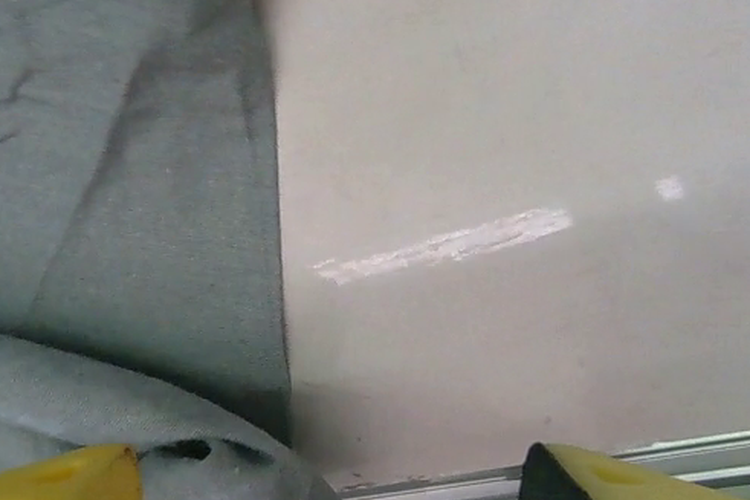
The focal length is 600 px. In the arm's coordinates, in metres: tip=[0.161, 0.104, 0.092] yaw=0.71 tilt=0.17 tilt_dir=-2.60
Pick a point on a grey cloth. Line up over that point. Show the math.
Grey cloth: pixel (58, 172)
Going straight down, the gripper lands at: (381, 259)
Error right in the image ≈ -0.092 m
Error up in the image ≈ 0.020 m
Image right, in the arm's axes = (cos(yaw), sin(yaw)) = (cos(0.71), sin(0.71)) = (0.758, 0.652)
Image up, in the arm's axes = (-sin(yaw), cos(yaw)) = (-0.652, 0.758)
Move = error right × image right + error up × image up = -0.092 × (0.758, 0.652) + 0.020 × (-0.652, 0.758) = (-0.083, -0.045) m
Goal = tip + move = (0.161, 0.104) + (-0.083, -0.045) = (0.078, 0.059) m
Distance to move = √((-0.083)² + (-0.045)²) = 0.094 m
Lined up to begin with (within 0.02 m)? 0.094 ≥ 0.02, so no
